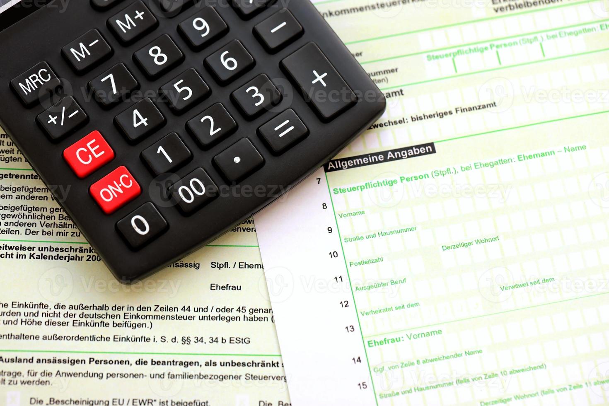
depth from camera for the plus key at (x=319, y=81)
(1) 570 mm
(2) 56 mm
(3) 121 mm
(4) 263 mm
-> 4
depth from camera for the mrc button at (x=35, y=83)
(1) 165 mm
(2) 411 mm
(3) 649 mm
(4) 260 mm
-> 4
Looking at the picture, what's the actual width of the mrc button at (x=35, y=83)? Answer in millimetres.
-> 14 mm
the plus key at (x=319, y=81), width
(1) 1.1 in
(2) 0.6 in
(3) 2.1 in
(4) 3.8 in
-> 2
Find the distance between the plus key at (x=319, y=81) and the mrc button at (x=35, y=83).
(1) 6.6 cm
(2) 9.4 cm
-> 2
